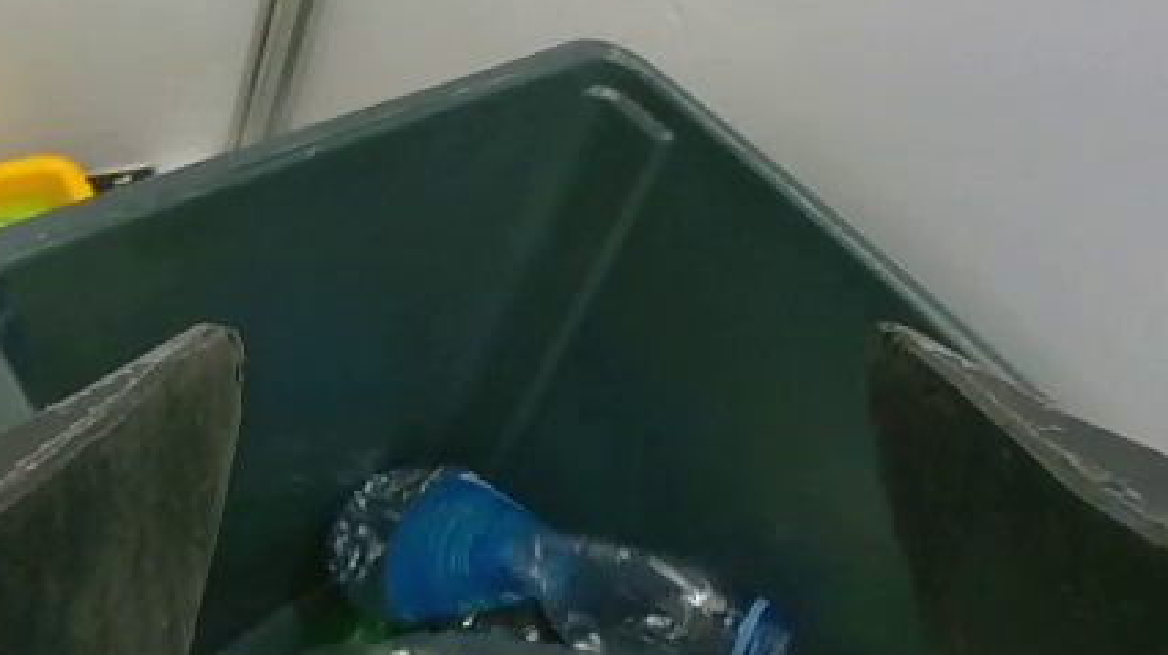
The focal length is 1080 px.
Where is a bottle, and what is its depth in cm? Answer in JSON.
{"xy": [426, 546], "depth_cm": 46.7}
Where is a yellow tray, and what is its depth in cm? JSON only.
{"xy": [12, 190], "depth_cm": 61.7}
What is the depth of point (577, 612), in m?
0.449
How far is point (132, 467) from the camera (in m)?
0.110
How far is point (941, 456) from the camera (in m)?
0.118
